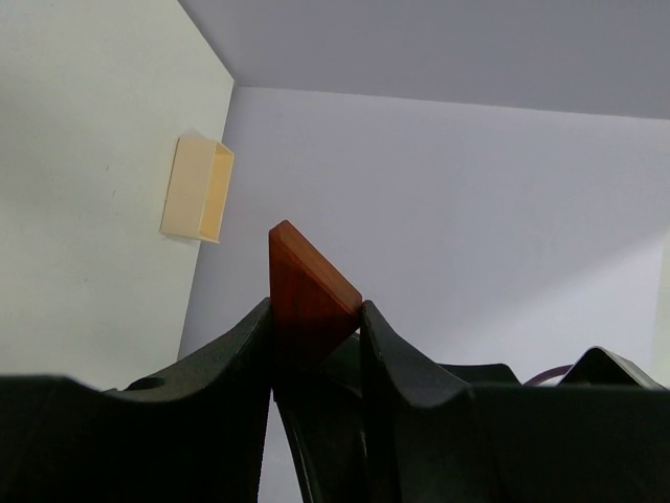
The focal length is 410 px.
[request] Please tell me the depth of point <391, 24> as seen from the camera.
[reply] 63.1 cm
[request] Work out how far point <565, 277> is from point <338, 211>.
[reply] 44.6 cm
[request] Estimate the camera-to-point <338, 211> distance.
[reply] 83.0 cm
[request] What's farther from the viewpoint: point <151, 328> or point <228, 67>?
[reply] point <228, 67>
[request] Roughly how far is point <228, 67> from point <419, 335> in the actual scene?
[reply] 65.5 cm
